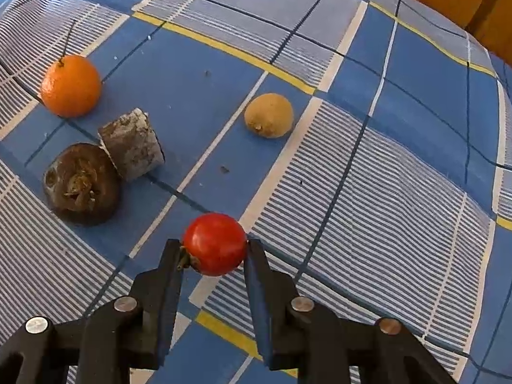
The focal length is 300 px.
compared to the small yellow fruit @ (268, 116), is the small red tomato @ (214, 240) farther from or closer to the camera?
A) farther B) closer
B) closer
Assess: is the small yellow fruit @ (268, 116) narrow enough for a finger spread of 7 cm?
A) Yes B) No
A) Yes
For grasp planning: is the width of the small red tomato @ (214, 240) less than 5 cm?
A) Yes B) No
A) Yes
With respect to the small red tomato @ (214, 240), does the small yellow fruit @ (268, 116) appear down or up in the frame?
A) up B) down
A) up
